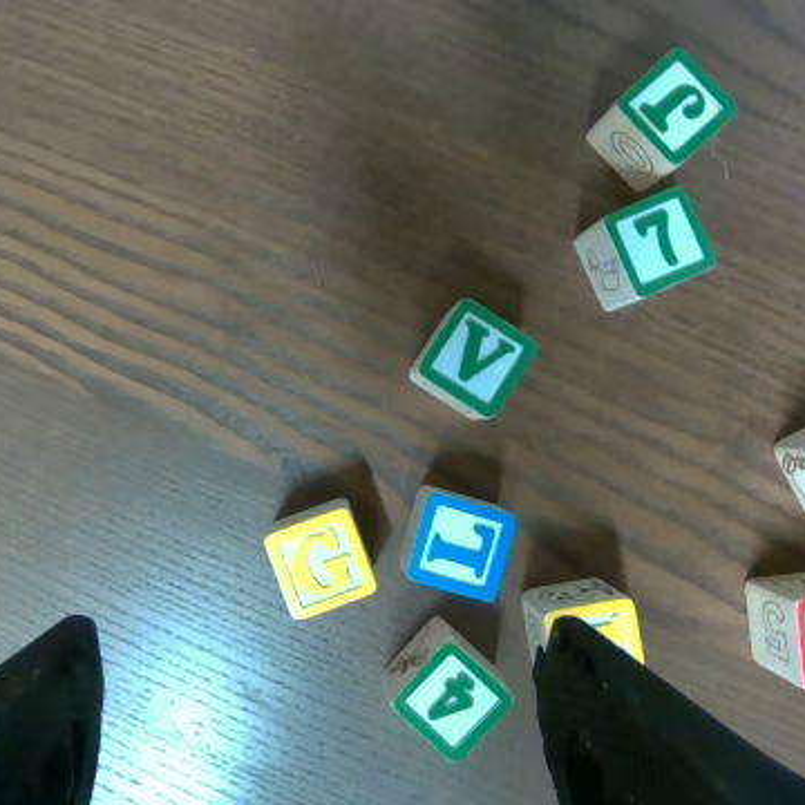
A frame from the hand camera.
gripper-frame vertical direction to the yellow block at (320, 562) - down
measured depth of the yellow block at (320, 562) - 23.9 centimetres
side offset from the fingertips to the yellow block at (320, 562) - 0.3 centimetres right
